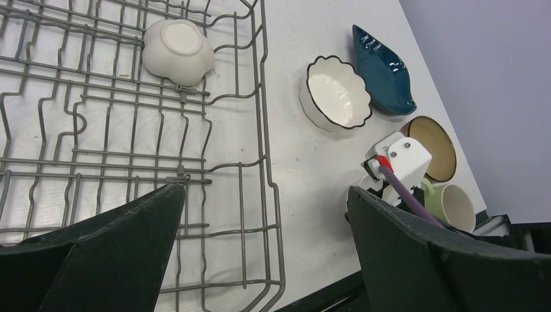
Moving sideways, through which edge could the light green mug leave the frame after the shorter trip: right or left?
Right.
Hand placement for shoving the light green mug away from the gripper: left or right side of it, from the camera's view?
Left.
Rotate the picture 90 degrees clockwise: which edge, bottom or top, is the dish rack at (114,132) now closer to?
Top.
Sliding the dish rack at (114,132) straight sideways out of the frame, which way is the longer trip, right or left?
Right.
